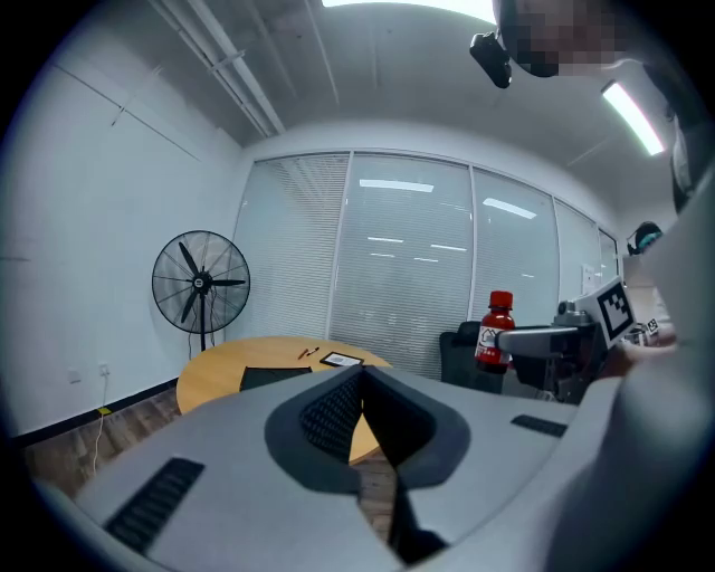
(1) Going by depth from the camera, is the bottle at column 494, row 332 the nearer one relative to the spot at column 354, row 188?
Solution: yes
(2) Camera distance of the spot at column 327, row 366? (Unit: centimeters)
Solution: 78.2 cm
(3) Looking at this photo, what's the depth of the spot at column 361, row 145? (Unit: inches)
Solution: 51.6 in
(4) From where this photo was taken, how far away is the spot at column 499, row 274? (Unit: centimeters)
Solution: 115.5 cm
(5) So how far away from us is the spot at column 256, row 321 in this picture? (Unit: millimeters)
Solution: 1362 mm
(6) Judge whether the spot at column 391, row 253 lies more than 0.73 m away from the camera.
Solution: yes
